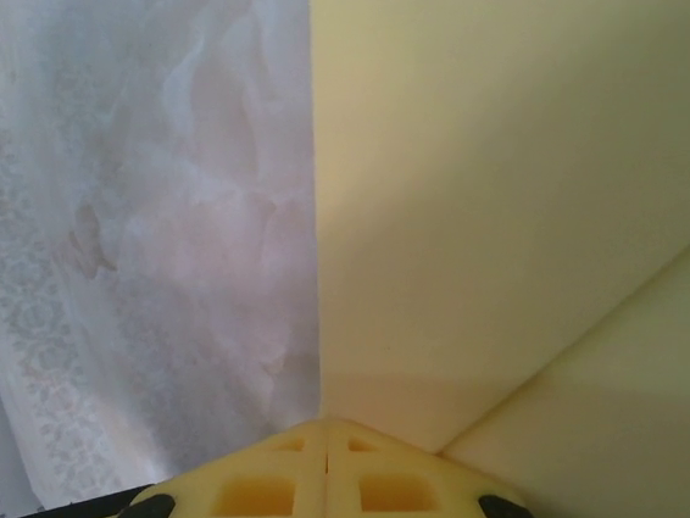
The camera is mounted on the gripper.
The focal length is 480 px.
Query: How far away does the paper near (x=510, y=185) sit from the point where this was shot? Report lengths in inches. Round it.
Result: 2 inches.
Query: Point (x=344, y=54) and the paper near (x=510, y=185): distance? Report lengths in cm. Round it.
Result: 3 centimetres.
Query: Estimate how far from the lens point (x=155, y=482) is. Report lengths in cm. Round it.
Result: 19 centimetres.
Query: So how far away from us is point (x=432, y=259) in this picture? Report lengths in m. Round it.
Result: 0.07 metres.
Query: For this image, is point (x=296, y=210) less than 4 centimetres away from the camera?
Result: No.
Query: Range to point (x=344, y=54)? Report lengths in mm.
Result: 67 millimetres.
